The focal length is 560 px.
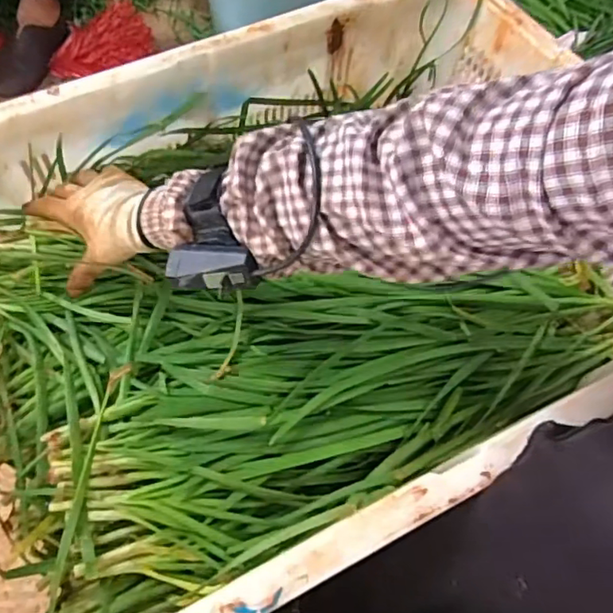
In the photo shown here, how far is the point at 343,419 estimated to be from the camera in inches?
20.24

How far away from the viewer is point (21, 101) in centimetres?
48.0

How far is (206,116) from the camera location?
1.972 ft

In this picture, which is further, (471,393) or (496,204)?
(471,393)

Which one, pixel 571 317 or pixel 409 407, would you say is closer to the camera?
pixel 409 407

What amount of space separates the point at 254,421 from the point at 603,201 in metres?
0.30

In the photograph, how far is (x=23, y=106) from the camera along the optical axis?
481mm

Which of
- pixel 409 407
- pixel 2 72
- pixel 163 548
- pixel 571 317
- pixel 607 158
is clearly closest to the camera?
pixel 607 158

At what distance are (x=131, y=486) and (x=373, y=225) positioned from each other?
10.85 inches

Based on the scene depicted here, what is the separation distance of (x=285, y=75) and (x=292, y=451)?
0.40m

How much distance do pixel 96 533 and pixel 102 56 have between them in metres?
0.85

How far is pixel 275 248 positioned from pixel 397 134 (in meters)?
0.11

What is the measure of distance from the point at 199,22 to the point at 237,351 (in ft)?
2.79

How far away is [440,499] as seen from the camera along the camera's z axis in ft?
1.21

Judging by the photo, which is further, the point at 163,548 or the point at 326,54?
the point at 326,54

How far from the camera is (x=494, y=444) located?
387 millimetres

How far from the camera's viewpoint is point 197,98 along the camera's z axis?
0.57 metres

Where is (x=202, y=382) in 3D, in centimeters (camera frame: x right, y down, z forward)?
(-9.6, 6.5, 49.0)

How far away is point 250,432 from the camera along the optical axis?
472 mm

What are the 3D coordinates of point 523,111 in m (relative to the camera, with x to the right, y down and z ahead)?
(0.102, -0.095, 0.278)

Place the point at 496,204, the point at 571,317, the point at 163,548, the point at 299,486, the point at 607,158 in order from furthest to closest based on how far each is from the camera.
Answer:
the point at 571,317, the point at 299,486, the point at 163,548, the point at 496,204, the point at 607,158

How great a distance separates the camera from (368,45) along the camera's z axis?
64.7cm

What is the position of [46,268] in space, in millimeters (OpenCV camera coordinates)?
(-264, -39, 530)
